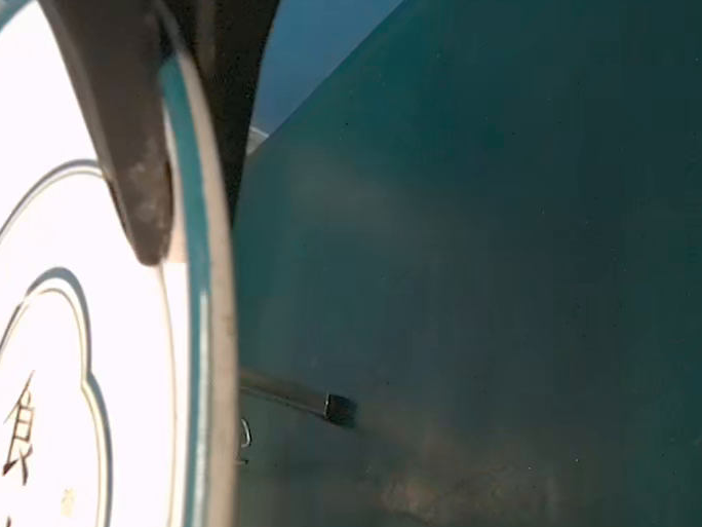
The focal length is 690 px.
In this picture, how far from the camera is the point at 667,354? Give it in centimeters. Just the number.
22.8
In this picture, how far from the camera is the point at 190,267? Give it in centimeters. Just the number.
7.4
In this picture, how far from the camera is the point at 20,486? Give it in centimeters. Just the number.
14.3
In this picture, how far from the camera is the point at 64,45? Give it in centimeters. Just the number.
7.1
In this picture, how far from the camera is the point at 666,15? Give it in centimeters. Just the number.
28.1
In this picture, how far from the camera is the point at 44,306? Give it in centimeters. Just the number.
15.1
